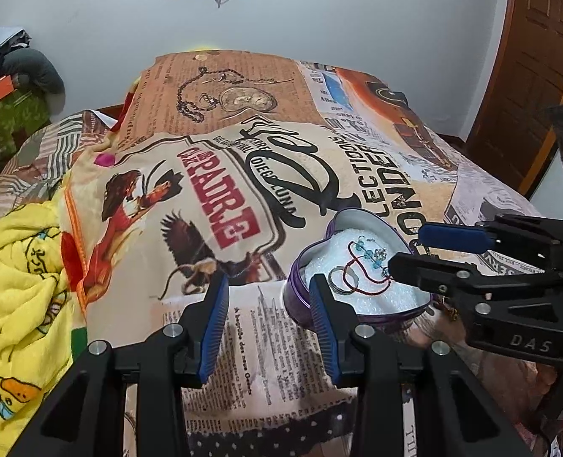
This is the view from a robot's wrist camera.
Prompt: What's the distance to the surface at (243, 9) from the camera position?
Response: Its depth is about 94.7 cm.

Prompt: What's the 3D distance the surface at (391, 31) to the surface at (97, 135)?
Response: 162.4 cm

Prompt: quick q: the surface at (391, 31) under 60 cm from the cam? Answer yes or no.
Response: No.

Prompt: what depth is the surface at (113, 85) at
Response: Approximately 106.3 cm.

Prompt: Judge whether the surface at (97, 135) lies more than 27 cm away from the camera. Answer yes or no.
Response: Yes.

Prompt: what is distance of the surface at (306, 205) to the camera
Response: It's roughly 24.1 cm from the lens.

